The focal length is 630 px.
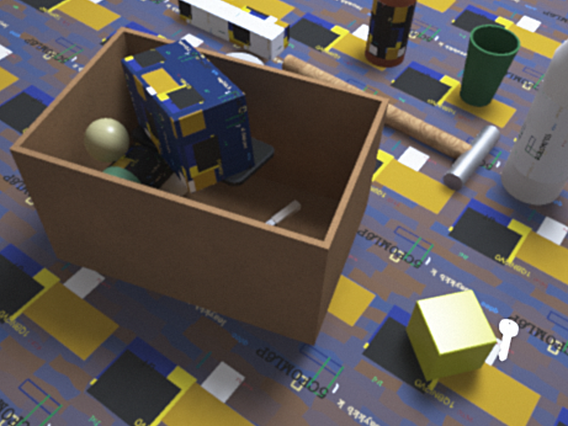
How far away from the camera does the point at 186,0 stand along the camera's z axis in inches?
37.82

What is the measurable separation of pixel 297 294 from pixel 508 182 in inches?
13.90

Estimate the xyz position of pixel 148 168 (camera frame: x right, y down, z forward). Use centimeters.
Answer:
(-13.5, -4.5, 63.9)

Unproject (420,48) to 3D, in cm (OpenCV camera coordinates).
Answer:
(21.0, -25.2, 97.1)

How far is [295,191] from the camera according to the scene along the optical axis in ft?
2.542

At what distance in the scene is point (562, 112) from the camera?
2.199 feet

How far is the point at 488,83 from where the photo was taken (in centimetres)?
85.1

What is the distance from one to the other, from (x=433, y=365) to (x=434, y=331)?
0.034 meters

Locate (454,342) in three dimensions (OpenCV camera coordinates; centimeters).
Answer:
(16.0, 12.2, 58.7)

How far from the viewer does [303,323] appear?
61.9 cm

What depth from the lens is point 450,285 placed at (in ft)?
2.293

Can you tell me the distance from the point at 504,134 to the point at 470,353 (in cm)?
37.5

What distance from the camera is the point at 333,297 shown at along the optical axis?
684mm

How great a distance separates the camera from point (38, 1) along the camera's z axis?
1.009 m

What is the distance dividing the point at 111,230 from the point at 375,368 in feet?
0.967

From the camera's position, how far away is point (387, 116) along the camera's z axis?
84.2cm

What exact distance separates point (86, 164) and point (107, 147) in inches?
3.72
